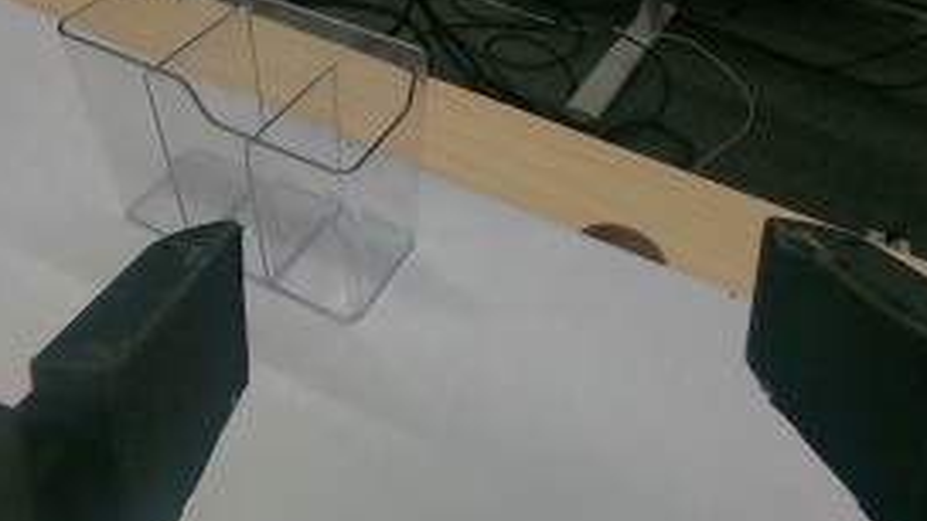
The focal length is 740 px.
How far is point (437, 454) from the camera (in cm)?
27.2
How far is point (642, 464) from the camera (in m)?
0.274
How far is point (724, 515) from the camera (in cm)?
26.3
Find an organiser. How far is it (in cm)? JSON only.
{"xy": [253, 100], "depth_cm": 32.0}
